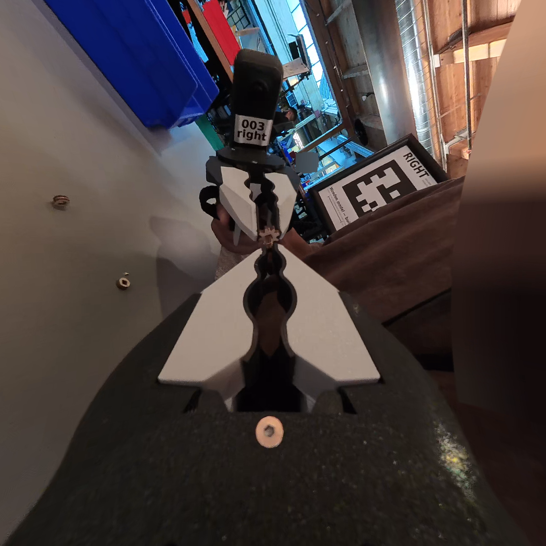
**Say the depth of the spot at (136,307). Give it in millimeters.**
192

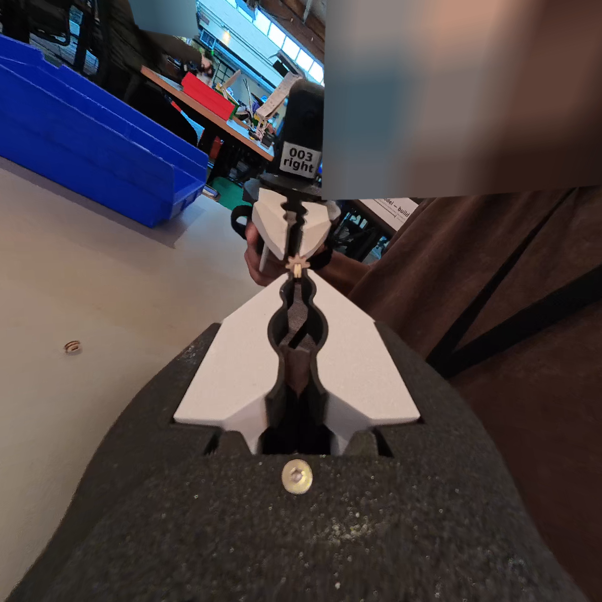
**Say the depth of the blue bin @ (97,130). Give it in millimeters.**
300

